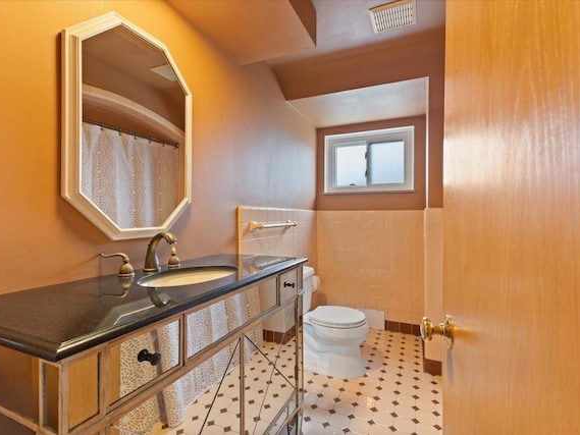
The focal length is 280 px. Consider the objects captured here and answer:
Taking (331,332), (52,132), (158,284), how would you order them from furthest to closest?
(331,332) → (158,284) → (52,132)

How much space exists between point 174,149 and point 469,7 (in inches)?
48.4

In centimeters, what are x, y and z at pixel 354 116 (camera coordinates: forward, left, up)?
(275, -63, 99)

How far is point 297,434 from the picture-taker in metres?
1.42

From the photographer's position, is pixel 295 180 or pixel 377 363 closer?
pixel 377 363

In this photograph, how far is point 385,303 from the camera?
2.72 meters

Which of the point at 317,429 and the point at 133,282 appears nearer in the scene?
the point at 133,282

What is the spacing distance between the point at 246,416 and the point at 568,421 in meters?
1.08

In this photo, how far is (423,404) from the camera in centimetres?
165

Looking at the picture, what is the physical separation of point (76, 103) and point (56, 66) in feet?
0.38

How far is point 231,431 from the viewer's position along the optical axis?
101cm

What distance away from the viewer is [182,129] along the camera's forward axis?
54.9 inches

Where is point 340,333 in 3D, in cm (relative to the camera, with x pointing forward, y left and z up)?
(192, -35, -80)

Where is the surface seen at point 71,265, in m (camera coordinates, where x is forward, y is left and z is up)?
(0.98, 0.73, -0.16)

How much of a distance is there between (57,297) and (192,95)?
108 centimetres

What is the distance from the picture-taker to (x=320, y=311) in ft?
7.21

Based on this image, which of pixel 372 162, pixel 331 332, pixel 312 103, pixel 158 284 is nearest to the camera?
pixel 158 284

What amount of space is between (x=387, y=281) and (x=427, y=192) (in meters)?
1.04

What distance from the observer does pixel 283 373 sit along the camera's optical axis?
1.39 meters

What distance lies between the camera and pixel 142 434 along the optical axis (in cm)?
75

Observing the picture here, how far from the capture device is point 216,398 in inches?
38.3

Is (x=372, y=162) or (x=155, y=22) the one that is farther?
(x=372, y=162)

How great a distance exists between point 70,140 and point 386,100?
2.21m
